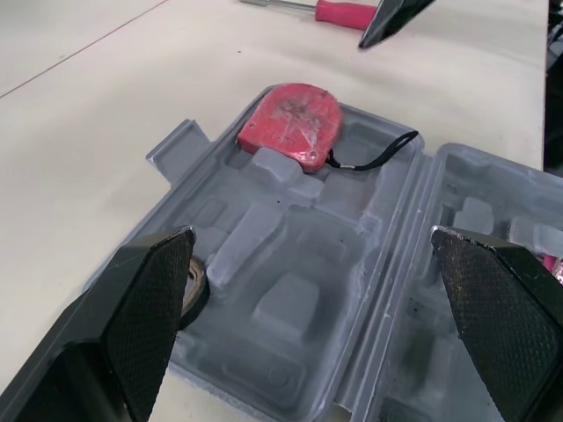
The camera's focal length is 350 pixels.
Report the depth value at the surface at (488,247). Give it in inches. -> 3.0 inches
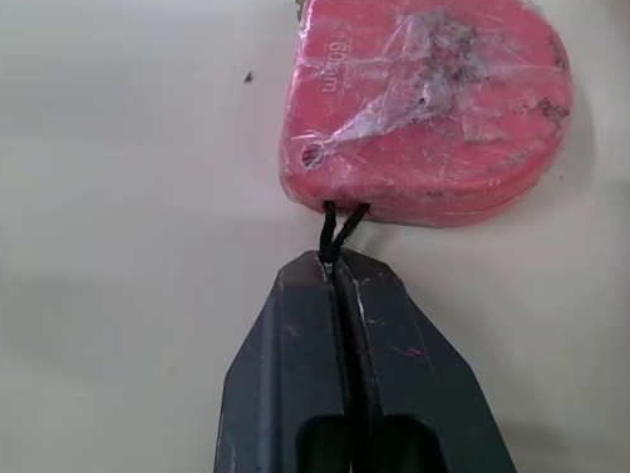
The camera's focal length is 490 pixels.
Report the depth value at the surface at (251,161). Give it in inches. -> 4.4 inches
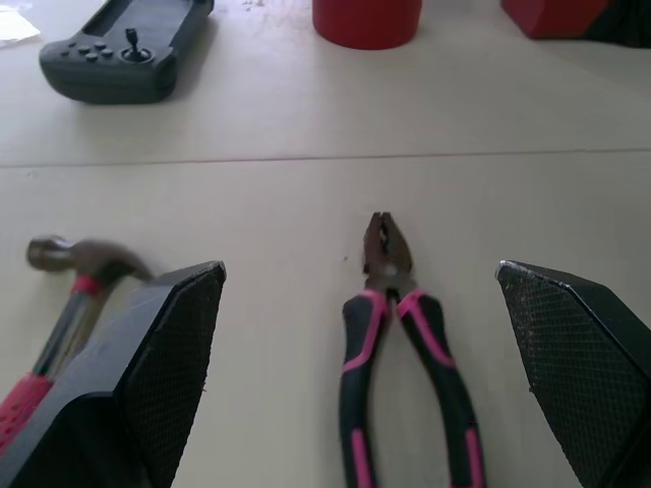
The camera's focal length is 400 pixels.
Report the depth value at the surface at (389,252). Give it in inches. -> 8.6 inches
